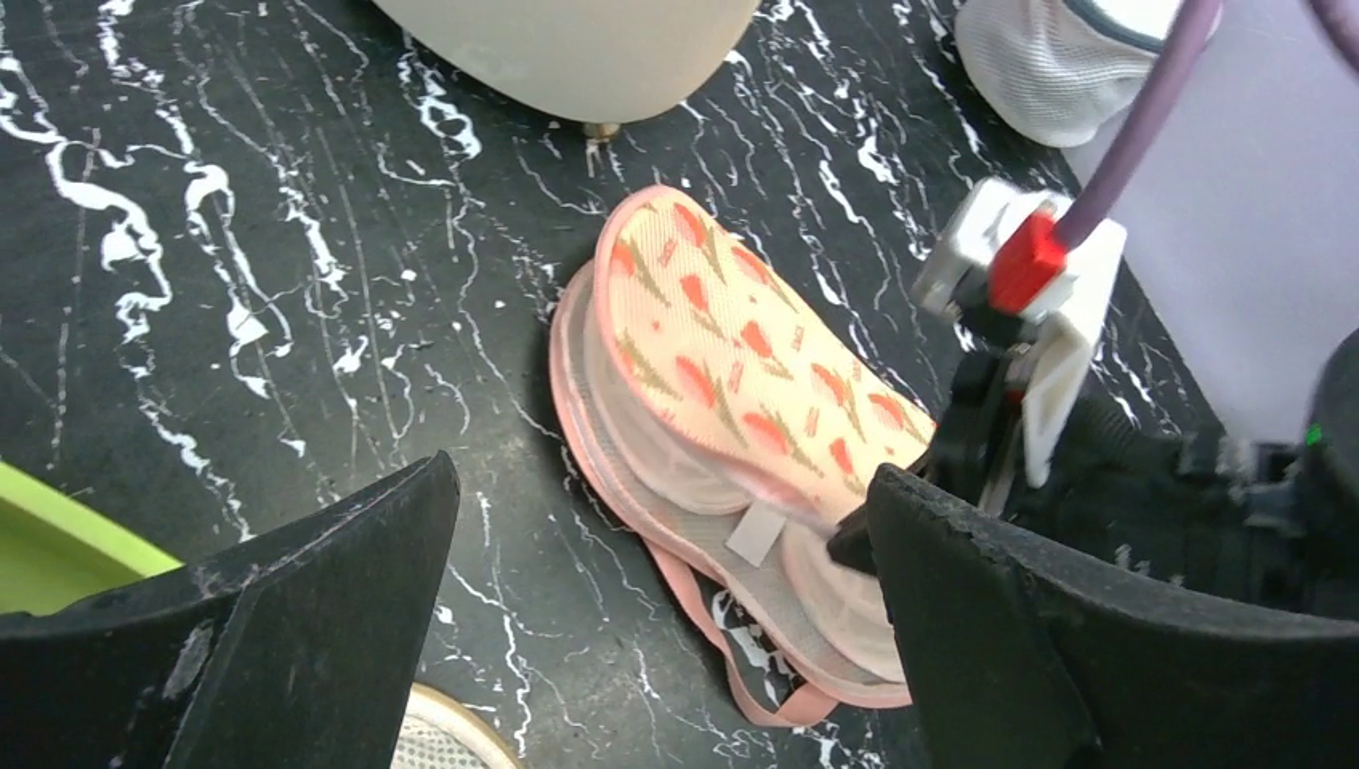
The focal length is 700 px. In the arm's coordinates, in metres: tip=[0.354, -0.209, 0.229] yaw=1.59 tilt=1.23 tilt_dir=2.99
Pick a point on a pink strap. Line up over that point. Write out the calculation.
Pink strap: at (808, 704)
Spot straight below the gripper: (473, 554)
Error right in the image ≈ 0.185 m
Error up in the image ≈ -0.074 m
Image right, in the arm's axes = (cos(yaw), sin(yaw)) = (cos(1.59), sin(1.59)) = (-0.019, 1.000)
Image up, in the arm's axes = (-sin(yaw), cos(yaw)) = (-1.000, -0.019)
Move = error right × image right + error up × image up = 0.185 × (-0.019, 1.000) + (-0.074) × (-1.000, -0.019) = (0.070, 0.186) m
Target = tip + move = (0.354, -0.209) + (0.070, 0.186) = (0.424, -0.023) m
Length of the move = √(0.070² + 0.186²) = 0.199 m
Lined up before the move (within 0.02 m)? 0.199 ≥ 0.02, so no
